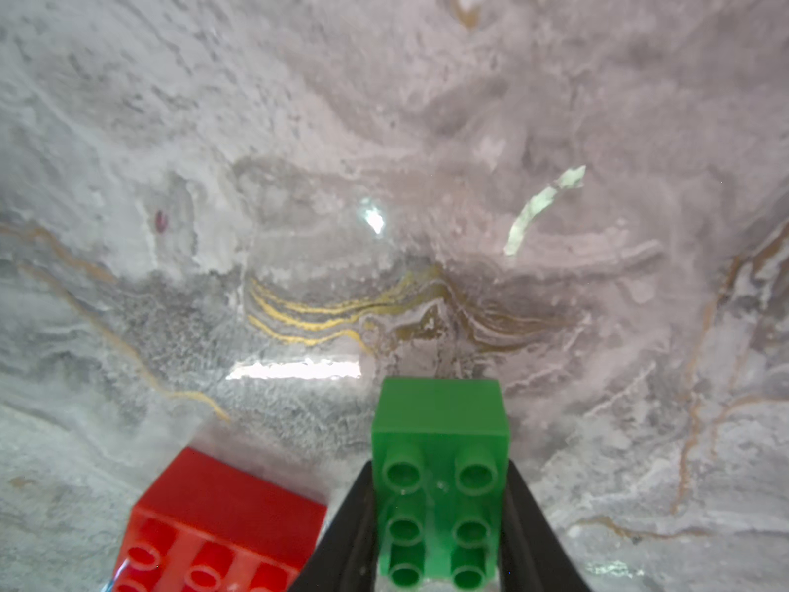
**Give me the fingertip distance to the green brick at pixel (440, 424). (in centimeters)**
3.1 cm

